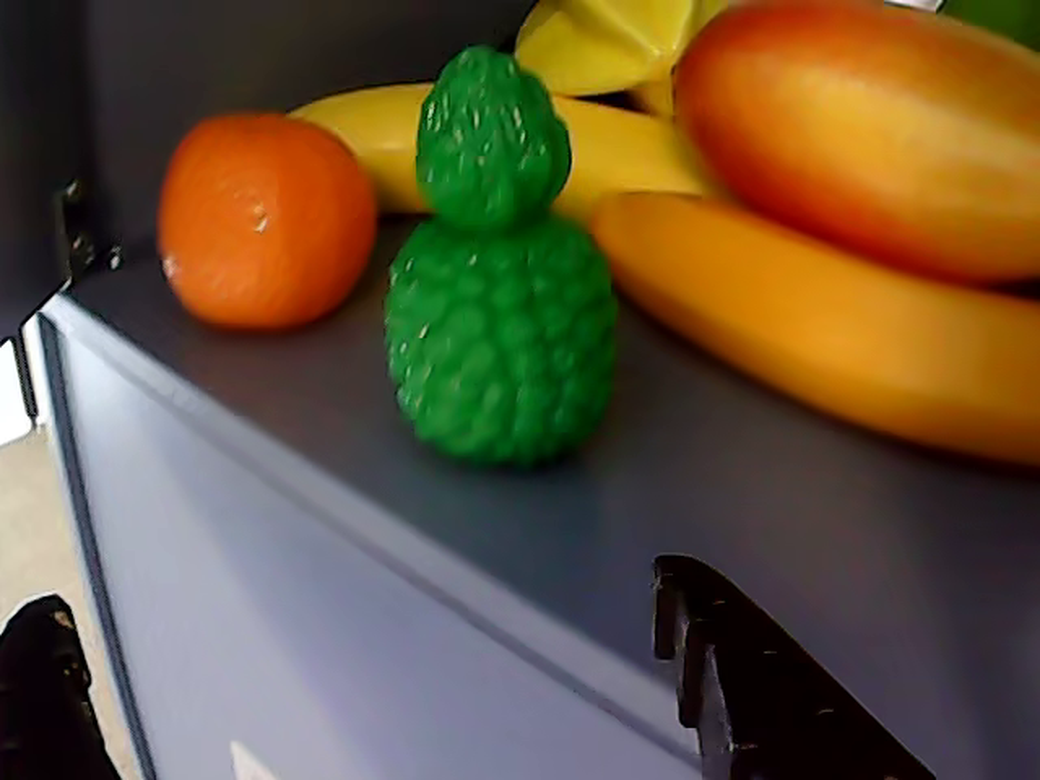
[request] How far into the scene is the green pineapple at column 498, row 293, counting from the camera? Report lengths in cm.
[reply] Depth: 16.9 centimeters.
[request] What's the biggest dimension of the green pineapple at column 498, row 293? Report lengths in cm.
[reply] I'd put the green pineapple at column 498, row 293 at 6.9 centimeters.
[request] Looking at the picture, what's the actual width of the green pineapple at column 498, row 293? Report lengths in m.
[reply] 0.035 meters, roughly.
